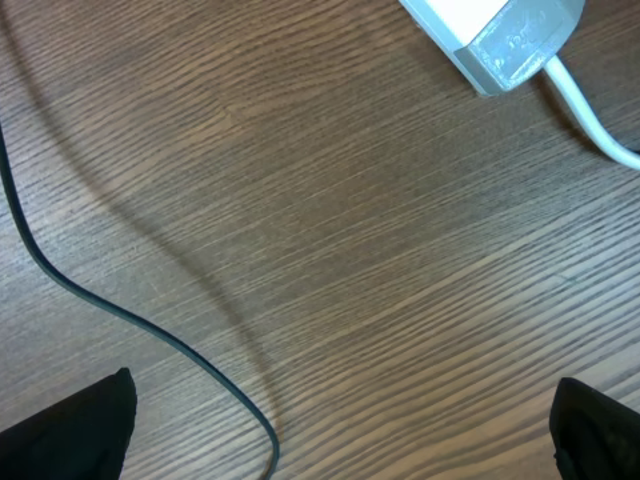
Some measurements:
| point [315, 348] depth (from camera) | 244 mm |
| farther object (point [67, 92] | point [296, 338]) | point [296, 338] |
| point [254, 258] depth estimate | 226 mm |
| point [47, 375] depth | 235 mm |
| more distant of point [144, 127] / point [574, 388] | point [144, 127] |
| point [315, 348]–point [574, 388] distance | 171 mm |
